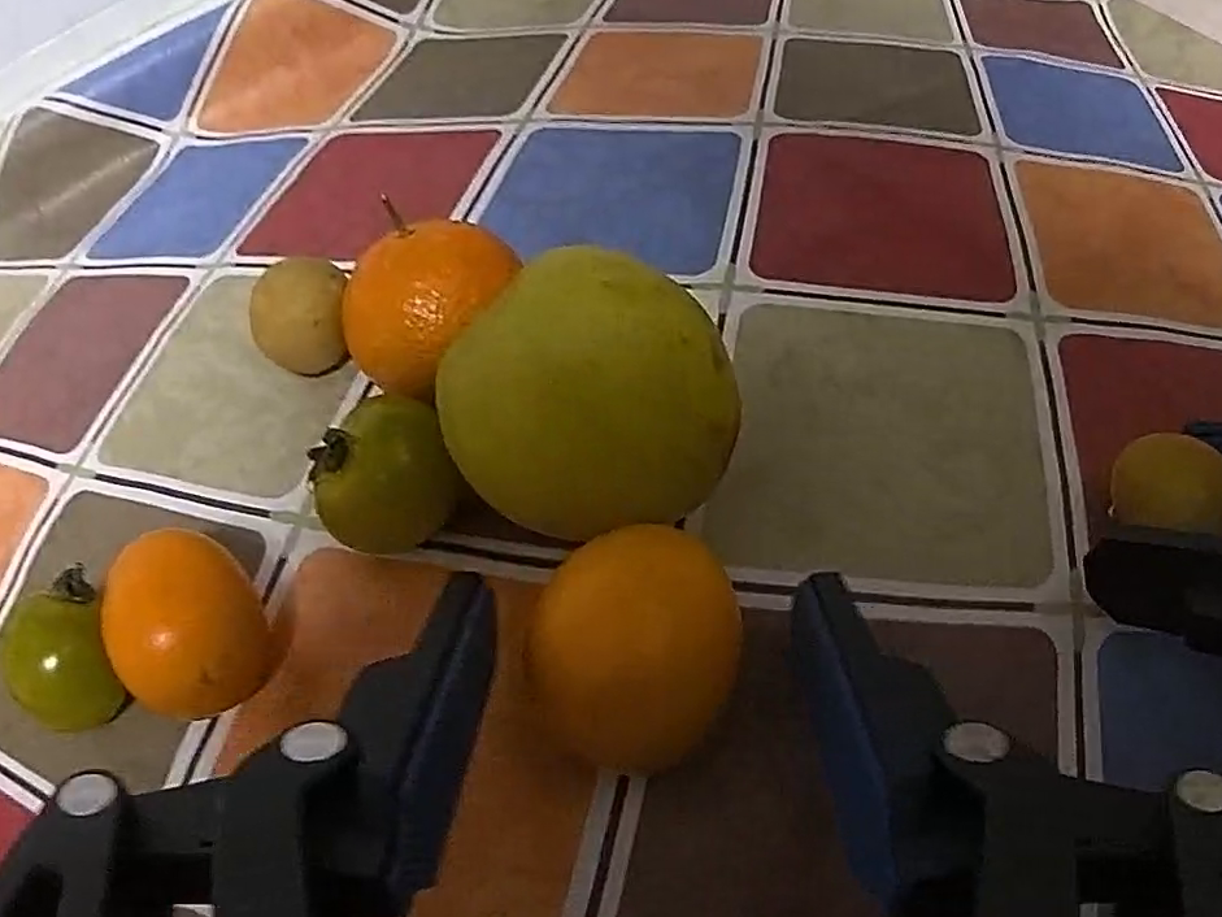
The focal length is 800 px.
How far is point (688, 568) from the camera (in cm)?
11.3
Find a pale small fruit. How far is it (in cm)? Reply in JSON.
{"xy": [296, 313], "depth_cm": 16.8}
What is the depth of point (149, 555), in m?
0.119
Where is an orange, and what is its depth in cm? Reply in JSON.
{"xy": [634, 644], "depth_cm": 10.5}
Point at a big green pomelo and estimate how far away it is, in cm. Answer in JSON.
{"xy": [588, 394], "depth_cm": 11.7}
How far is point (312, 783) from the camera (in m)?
0.068
